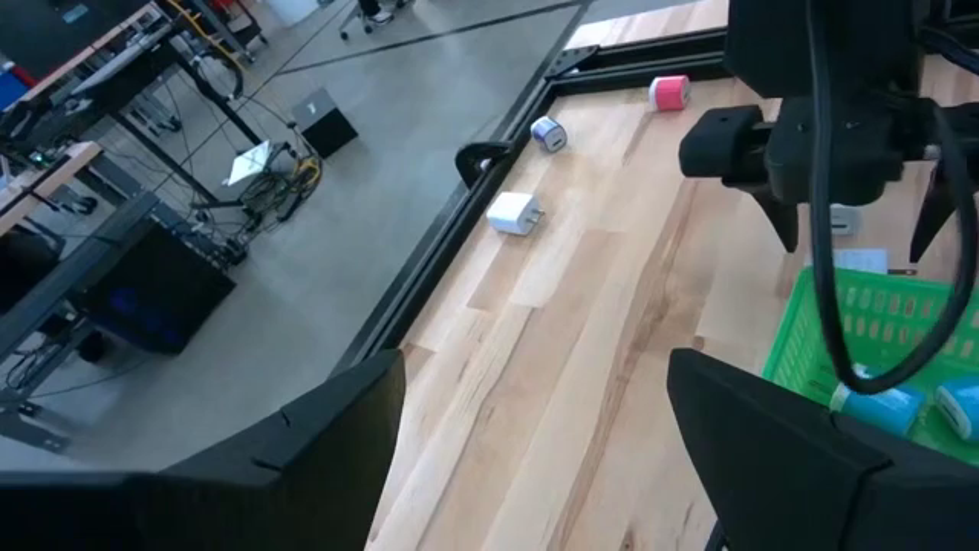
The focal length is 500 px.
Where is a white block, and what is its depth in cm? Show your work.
Position in the image: (514, 211)
Opposite edges: (489, 207), (539, 217)
Apparent size = √((539 − 489)² + (217 − 207)²) = 51 px
Real size ≈ 5.5 cm
Depth = focal length × real size / apparent size = 500 × 5.5 / 51 = 53.9 cm
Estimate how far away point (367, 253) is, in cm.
232.0
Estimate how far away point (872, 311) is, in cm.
29.6
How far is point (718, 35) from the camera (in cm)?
56.3
